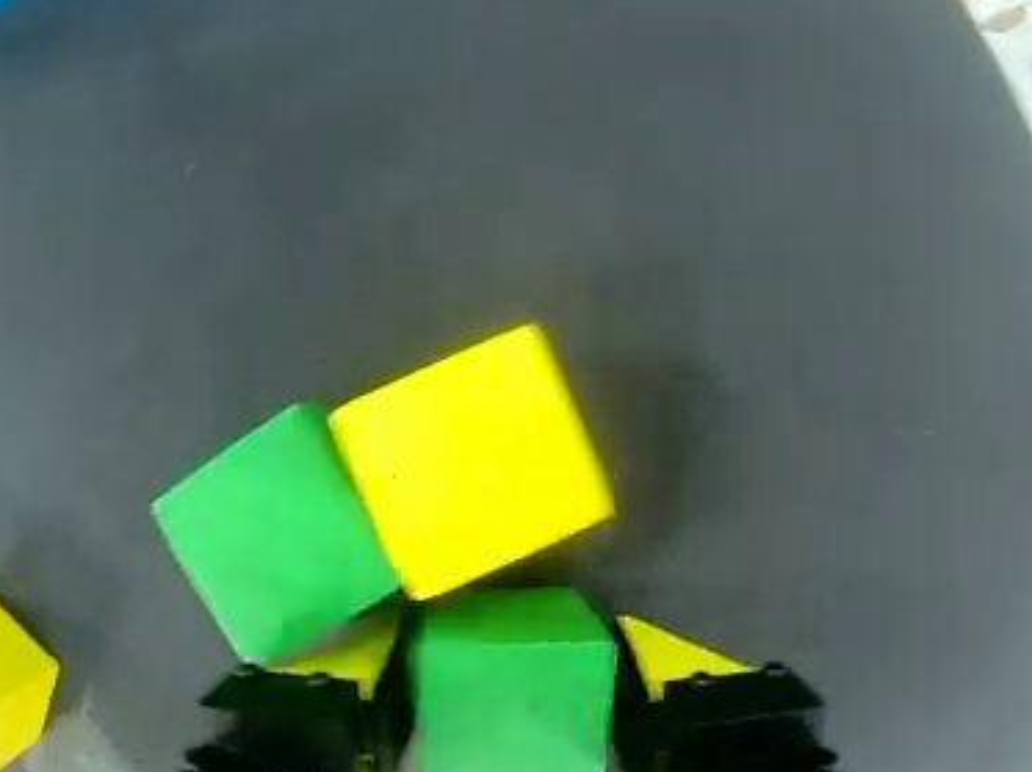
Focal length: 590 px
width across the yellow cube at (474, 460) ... 3 centimeters.
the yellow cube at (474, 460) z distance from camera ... 8 centimeters.
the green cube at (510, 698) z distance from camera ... 8 centimeters.
